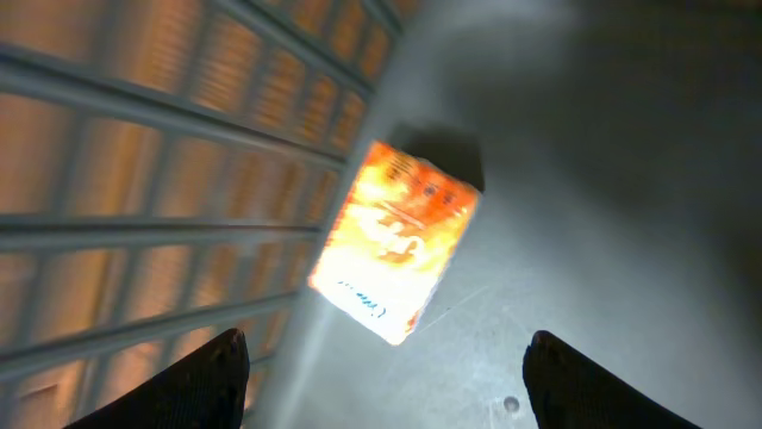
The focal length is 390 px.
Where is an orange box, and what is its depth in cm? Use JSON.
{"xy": [408, 209], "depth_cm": 15.3}
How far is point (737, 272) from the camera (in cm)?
13.8
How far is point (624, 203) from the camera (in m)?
0.15
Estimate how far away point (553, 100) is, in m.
0.16
